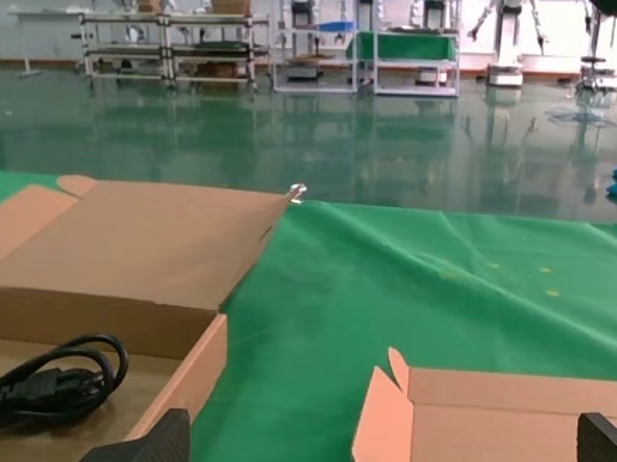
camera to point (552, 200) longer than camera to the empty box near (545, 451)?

yep

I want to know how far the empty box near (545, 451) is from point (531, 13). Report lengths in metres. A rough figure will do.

approximately 5.22 m

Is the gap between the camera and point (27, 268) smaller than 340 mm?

nope

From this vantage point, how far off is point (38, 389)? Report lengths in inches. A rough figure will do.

approximately 16 in

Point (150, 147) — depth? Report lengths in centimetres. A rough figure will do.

approximately 351 cm

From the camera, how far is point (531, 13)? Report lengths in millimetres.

approximately 4749 mm

